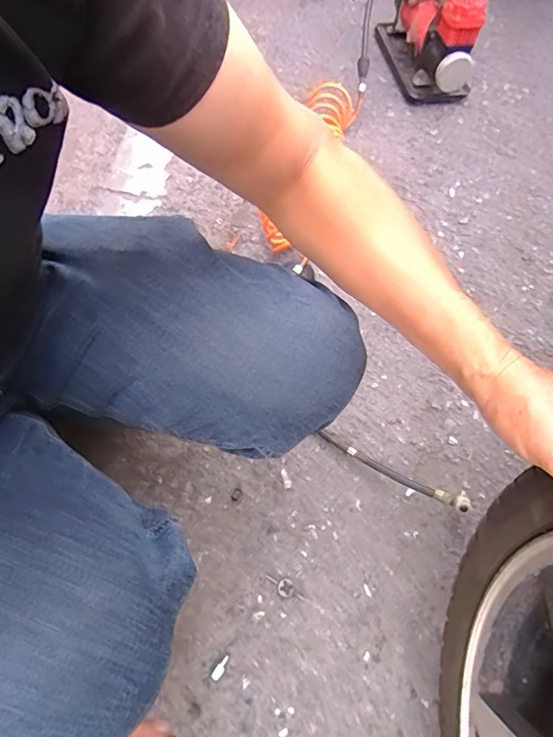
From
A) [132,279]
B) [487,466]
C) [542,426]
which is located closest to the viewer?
[542,426]

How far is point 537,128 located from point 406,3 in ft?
1.266

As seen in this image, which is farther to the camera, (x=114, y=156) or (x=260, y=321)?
(x=114, y=156)

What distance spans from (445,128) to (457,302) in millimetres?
819

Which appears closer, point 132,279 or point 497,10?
point 132,279

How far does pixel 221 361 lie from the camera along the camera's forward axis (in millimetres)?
335

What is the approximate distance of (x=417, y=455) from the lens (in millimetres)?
639

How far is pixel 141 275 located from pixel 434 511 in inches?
18.47

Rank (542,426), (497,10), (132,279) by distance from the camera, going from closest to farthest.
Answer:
(542,426), (132,279), (497,10)

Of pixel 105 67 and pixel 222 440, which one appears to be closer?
pixel 105 67

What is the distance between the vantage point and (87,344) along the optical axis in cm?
37.3

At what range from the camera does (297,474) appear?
0.618m

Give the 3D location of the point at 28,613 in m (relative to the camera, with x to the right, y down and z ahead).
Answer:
(-0.118, 0.116, 0.211)

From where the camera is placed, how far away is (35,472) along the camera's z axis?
0.288 meters

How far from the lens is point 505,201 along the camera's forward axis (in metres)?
0.877

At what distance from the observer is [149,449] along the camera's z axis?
0.640 metres

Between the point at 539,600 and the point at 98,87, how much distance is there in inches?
17.03

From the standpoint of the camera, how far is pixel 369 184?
344 millimetres

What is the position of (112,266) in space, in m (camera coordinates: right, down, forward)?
(-0.132, -0.081, 0.372)

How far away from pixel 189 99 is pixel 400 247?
170 millimetres

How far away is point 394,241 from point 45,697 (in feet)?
1.096

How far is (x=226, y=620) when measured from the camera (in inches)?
21.05

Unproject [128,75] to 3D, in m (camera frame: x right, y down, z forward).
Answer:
(-0.074, -0.146, 0.235)
